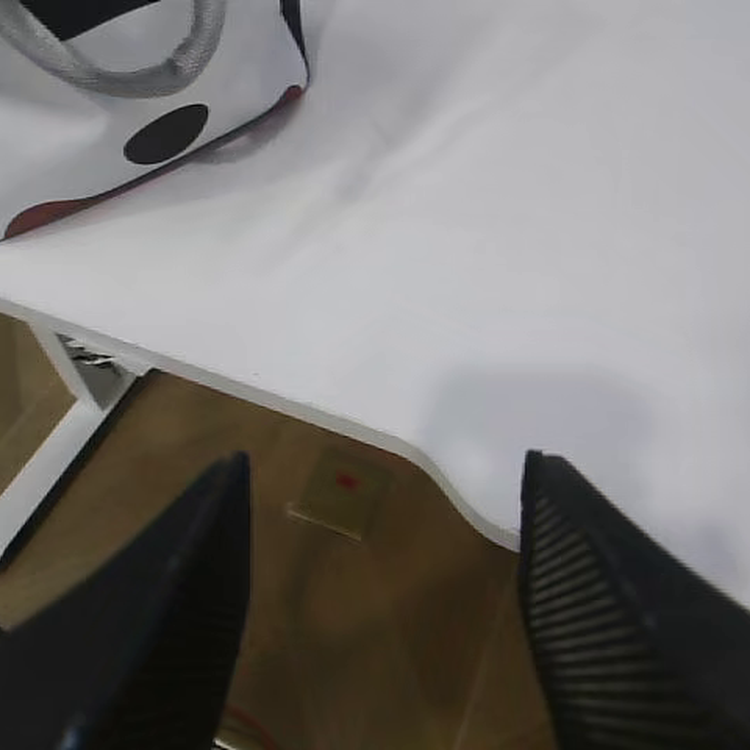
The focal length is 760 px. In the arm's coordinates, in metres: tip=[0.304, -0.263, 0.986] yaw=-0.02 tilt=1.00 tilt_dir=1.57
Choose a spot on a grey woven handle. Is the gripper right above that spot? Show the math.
Grey woven handle: at (8, 24)
Going straight down, the gripper lands at: (384, 704)
Error right in the image ≈ -0.156 m
Error up in the image ≈ 0.250 m
Image right, in the arm's axes = (cos(yaw), sin(yaw)) = (cos(-0.02), sin(-0.02)) = (1.000, -0.020)
Image up, in the arm's axes = (-sin(yaw), cos(yaw)) = (0.020, 1.000)
Move = error right × image right + error up × image up = -0.156 × (1.000, -0.020) + 0.250 × (0.020, 1.000) = (-0.151, 0.253) m
Goal = tip + move = (0.304, -0.263) + (-0.151, 0.253) = (0.153, -0.010) m
Distance to move = √((-0.151)² + 0.253²) = 0.295 m
Lined up (within 0.02 m)? 0.295 ≥ 0.02, so no
